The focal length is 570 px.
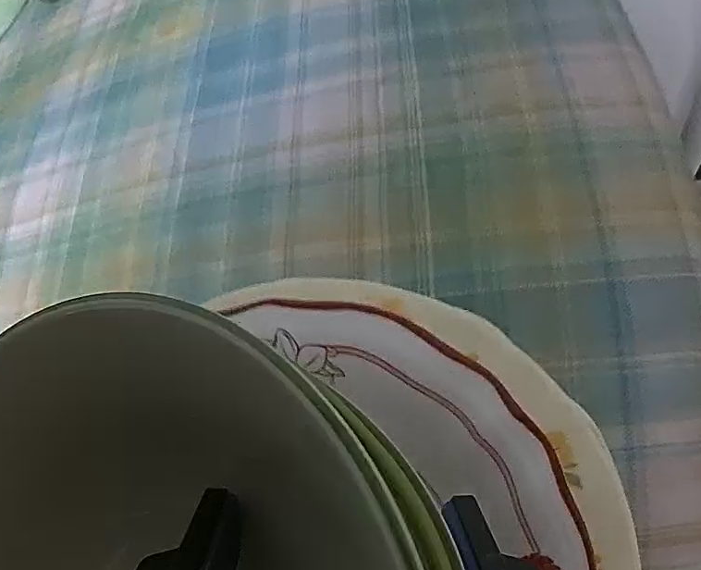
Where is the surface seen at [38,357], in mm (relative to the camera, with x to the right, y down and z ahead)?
(-61, 13, 99)

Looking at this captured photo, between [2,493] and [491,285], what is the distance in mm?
173

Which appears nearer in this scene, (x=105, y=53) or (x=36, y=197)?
(x=36, y=197)

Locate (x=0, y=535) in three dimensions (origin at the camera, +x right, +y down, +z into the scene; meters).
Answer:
(-0.083, 0.056, 0.106)

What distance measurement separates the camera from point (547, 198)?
215 millimetres

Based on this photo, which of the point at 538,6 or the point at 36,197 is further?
the point at 36,197

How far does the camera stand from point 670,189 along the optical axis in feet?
0.66

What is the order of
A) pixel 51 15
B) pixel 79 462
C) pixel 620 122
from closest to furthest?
1. pixel 79 462
2. pixel 620 122
3. pixel 51 15

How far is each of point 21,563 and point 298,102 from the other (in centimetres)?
23.5

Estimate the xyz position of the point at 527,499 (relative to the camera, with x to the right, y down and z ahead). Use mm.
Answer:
(45, 52, 130)

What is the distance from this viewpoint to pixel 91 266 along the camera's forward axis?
27.3cm

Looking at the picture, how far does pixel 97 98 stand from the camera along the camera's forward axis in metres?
0.33

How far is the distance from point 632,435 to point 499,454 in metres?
0.07

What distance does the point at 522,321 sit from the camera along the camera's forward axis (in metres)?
0.20

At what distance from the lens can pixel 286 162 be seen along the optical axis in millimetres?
260

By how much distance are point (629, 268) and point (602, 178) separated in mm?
41

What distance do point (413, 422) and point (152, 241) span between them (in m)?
0.17

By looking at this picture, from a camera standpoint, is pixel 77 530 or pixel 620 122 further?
pixel 620 122

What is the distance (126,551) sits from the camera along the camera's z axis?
0.12m

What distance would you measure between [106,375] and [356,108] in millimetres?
195

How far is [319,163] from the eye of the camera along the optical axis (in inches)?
9.99

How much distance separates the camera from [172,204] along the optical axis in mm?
272

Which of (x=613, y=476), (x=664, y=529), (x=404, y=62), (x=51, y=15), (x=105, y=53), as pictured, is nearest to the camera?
(x=613, y=476)
